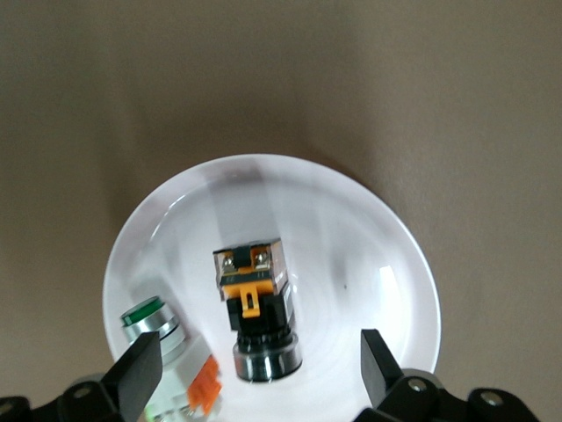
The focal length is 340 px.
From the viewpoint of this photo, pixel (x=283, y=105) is one hundred eighty millimetres away.
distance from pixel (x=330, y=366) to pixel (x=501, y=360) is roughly ninety-five millimetres
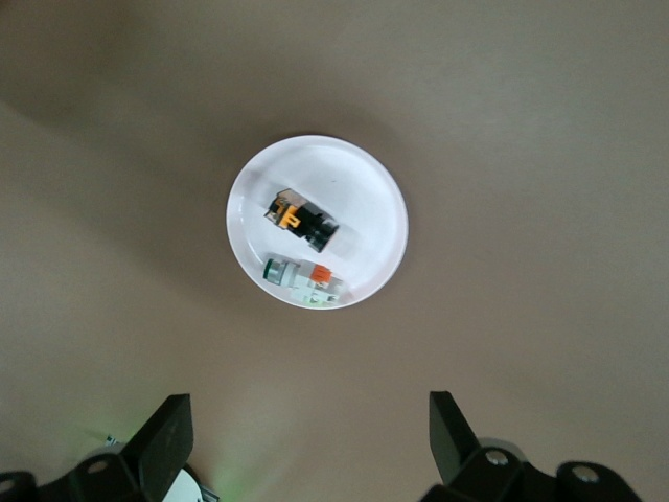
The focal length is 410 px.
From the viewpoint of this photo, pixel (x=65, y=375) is five hundred forty-eight millimetres away.
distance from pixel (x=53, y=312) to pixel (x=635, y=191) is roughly six hundred sixty-seven millimetres
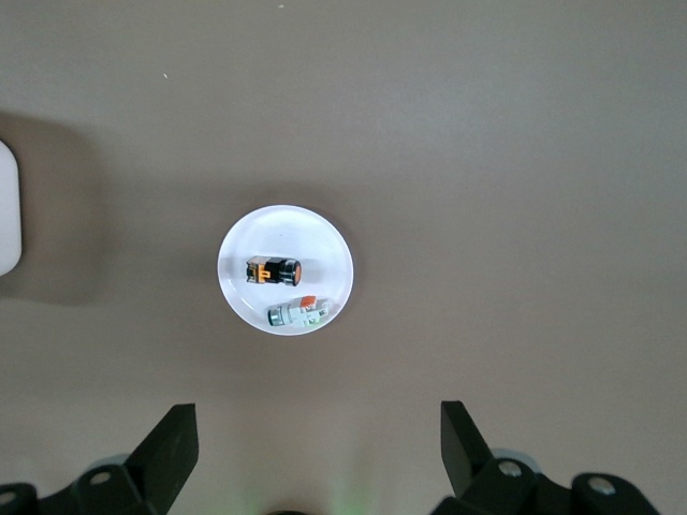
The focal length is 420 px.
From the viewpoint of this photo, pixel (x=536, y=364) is six hundred six millimetres away.
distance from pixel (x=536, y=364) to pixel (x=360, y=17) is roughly five hundred twenty-eight millimetres
